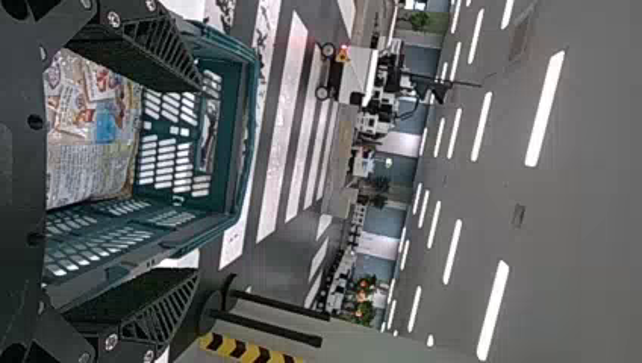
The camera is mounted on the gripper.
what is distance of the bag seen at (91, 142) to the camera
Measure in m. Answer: Around 0.305 m.
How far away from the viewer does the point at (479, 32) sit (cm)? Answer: Around 752.6 cm.
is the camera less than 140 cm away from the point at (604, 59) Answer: No.
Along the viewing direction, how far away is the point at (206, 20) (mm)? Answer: Around 1743 mm.
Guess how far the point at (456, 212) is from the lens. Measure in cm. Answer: Around 652.7 cm.
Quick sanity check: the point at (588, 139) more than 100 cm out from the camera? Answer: Yes.
